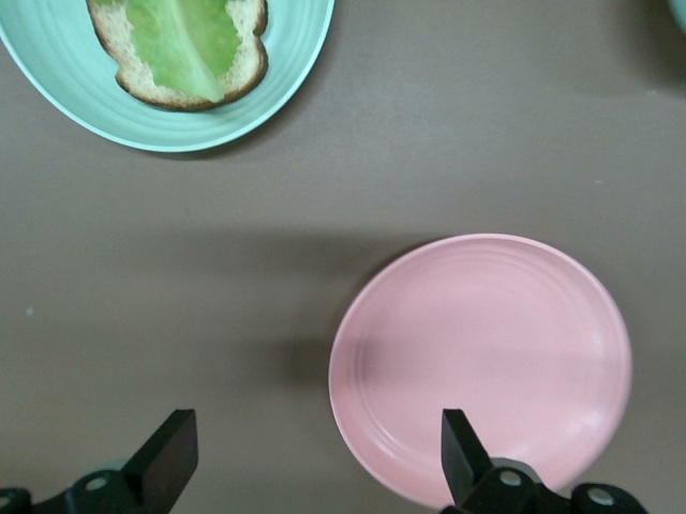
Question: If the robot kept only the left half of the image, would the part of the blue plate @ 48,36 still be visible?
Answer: yes

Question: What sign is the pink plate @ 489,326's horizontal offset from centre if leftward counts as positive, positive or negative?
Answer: negative

